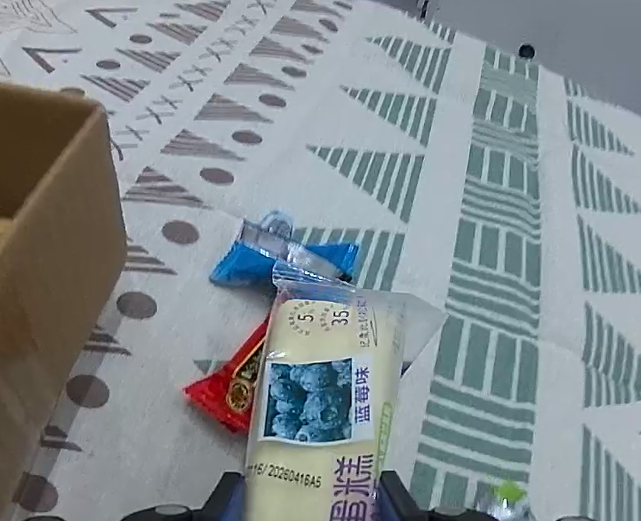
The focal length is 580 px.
> Determine whether the spot at pixel (x=3, y=435) is positioned farther from the camera than the patterned tablecloth @ (x=552, y=217).
No
> Locate the open cardboard box and estimate the distance from the camera (inches).
(x=8, y=326), 5.2 inches
> Locate a red packet with one point.
(x=229, y=385)
> blue packet visible?
Yes
